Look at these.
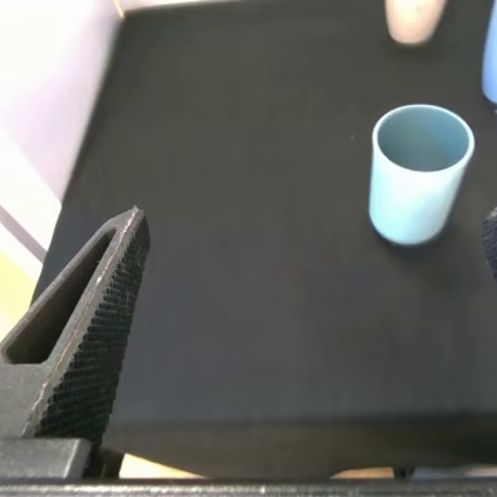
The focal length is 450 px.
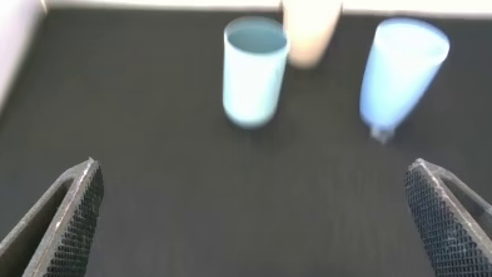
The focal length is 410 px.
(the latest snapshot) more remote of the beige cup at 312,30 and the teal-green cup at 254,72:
beige cup
